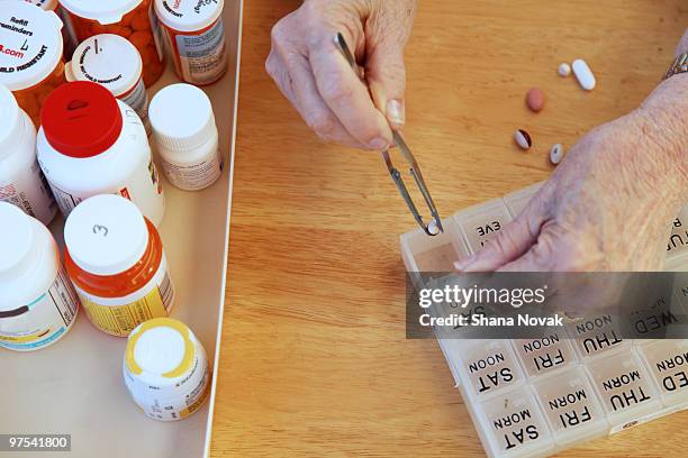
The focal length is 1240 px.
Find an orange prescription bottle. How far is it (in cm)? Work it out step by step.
Location: (117, 264)
Edge pixels: (92, 198), (138, 323)
Size in the image = √((138 - 92)² + (323 - 198)²) = 133 px
Actual size ≈ 5.7 cm
Distance from the camera = focal length · actual size / size in the image = 1240 · 5.7 / 133 = 53.1 cm
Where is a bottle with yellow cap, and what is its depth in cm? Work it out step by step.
Location: (166, 369)
Edge pixels: (153, 319), (180, 419)
Size in the image = √((180 - 153)² + (419 - 319)²) = 104 px
Actual size ≈ 4.5 cm
Distance from the camera = focal length · actual size / size in the image = 1240 · 4.5 / 104 = 53.7 cm
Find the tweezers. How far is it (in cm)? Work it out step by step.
Location: (407, 157)
Edge pixels: (337, 34), (436, 234)
Size in the image = √((436 - 337)² + (234 - 34)²) = 223 px
Actual size ≈ 10.1 cm
Distance from the camera = focal length · actual size / size in the image = 1240 · 10.1 / 223 = 56.2 cm
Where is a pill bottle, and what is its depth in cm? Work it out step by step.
Location: (97, 149)
Edge pixels: (48, 97), (161, 220)
Size in the image = √((161 - 48)² + (220 - 97)²) = 167 px
Actual size ≈ 7.2 cm
Distance from the camera = focal length · actual size / size in the image = 1240 · 7.2 / 167 = 53.5 cm
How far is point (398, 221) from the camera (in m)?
0.61
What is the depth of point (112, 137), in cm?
53.4
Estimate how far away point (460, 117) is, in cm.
64.0
